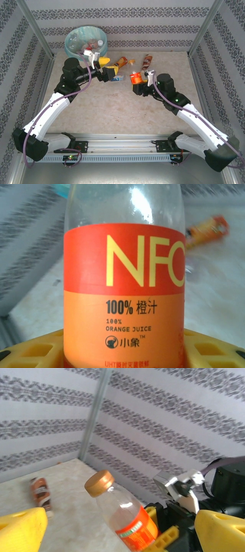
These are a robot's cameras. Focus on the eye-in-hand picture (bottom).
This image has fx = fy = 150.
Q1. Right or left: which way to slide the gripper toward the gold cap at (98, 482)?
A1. left

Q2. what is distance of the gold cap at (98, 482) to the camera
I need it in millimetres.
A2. 195 millimetres

